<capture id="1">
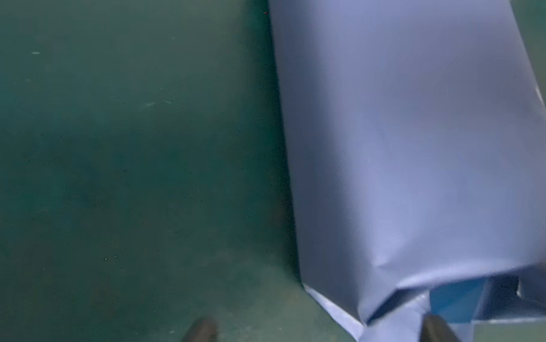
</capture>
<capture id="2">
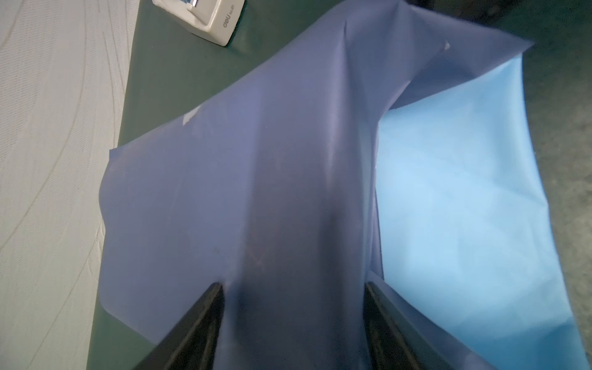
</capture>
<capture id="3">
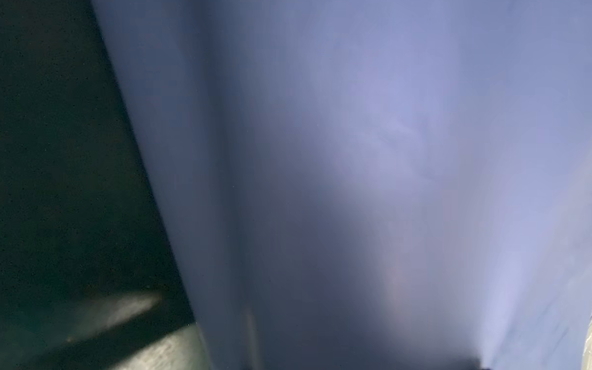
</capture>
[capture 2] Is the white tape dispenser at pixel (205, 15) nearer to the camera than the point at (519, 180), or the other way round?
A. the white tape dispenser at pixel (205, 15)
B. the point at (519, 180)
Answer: B
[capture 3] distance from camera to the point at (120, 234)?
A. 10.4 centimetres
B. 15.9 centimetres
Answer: A
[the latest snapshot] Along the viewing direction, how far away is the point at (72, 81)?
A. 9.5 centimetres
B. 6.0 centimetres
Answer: A
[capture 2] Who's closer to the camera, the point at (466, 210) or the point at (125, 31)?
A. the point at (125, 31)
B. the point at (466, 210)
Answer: B
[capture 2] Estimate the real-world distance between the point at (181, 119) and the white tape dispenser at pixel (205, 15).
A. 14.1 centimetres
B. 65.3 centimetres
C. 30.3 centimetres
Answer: A
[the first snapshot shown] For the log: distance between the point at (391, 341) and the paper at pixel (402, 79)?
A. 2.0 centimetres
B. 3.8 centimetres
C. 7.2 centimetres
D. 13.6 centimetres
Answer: D
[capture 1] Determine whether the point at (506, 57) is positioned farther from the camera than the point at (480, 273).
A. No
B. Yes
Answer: B
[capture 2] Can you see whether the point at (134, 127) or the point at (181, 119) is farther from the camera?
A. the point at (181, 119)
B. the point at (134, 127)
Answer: B
